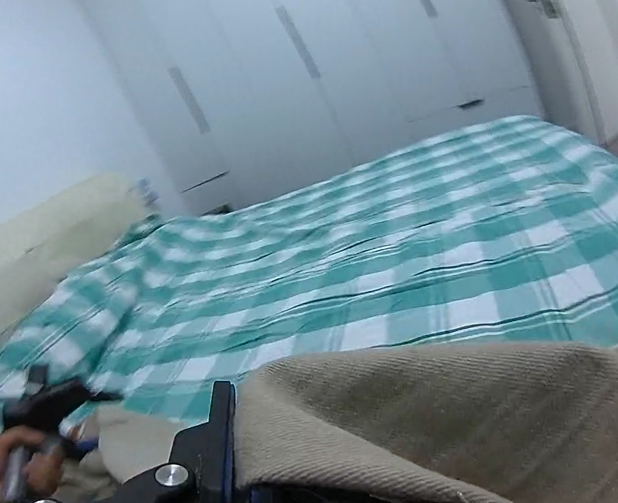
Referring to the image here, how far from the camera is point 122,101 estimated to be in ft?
7.89

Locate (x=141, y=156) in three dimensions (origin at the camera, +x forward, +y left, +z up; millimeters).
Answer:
(2445, 1054, 627)

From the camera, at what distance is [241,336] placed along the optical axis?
33.35 inches

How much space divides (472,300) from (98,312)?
98.7cm

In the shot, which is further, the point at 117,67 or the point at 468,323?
the point at 117,67

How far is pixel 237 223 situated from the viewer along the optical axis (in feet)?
5.68

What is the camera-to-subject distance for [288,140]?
2.46m

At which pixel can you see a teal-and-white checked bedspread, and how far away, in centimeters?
[466,255], 75.1 centimeters

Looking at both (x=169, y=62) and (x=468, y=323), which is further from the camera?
(x=169, y=62)

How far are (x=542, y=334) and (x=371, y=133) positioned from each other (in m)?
2.02

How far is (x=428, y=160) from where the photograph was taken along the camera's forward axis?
4.726 ft

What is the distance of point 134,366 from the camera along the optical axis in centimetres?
92.6

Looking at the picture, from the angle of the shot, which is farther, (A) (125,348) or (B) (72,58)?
(B) (72,58)

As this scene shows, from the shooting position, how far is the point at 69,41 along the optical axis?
80.87 inches

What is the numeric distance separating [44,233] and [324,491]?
169.0cm

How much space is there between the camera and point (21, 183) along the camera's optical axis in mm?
1546

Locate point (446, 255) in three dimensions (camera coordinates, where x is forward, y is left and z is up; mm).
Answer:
(788, -275, -4)

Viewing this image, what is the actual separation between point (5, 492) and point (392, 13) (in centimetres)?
248.5
